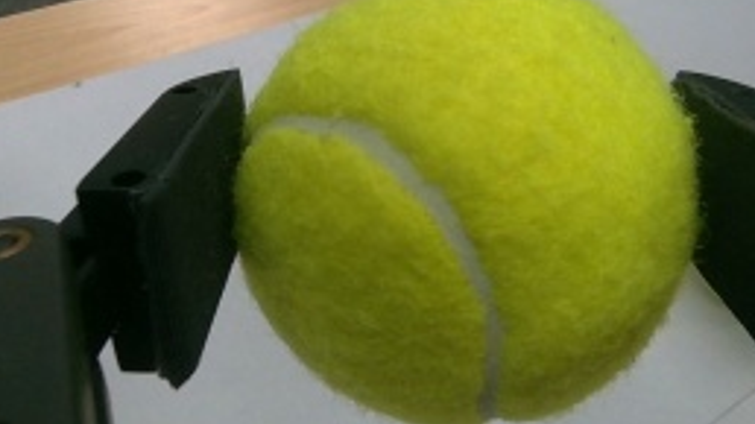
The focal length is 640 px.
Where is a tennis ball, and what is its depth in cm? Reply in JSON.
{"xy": [463, 185], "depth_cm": 7.7}
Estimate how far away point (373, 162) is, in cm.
7.9
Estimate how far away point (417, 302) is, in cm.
8.1
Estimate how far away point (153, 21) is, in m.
0.41
